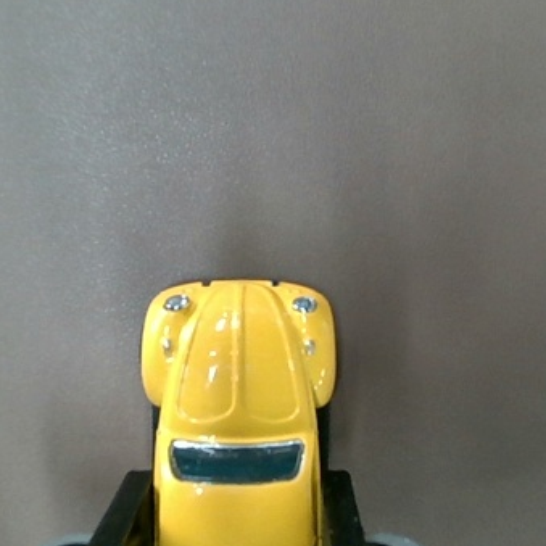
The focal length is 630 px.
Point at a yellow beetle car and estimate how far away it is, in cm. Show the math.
Position in the image: (235, 350)
Edge pixels: (153, 463), (319, 463)
Apparent size = 319 - 153 = 166 px
Physical size: about 3.6 cm
Depth = focal length * physical size / apparent size = 630 * 3.6 / 166 = 13.7 cm
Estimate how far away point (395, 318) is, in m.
0.16
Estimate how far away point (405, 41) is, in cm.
15.9
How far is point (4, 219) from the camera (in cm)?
16.1
